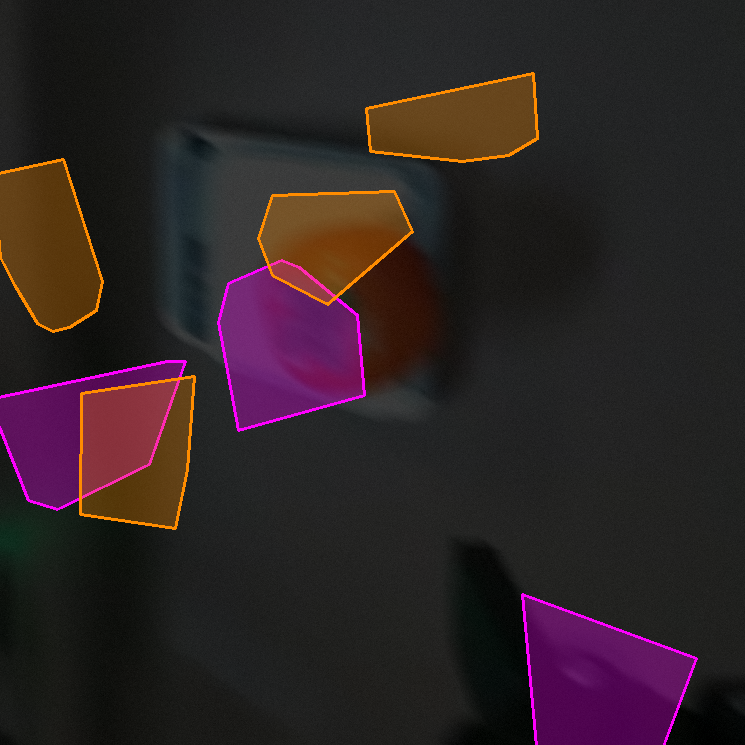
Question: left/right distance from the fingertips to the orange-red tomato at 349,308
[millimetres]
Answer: right by 39 mm

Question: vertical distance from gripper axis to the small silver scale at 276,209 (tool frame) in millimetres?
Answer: up by 59 mm

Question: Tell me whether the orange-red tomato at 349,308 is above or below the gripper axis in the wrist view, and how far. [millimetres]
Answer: up by 18 mm

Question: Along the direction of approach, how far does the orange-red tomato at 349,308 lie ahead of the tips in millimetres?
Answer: approximately 197 mm

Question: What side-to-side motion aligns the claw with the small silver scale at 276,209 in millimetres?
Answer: right by 6 mm

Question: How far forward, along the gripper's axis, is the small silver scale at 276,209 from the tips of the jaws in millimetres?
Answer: approximately 295 mm

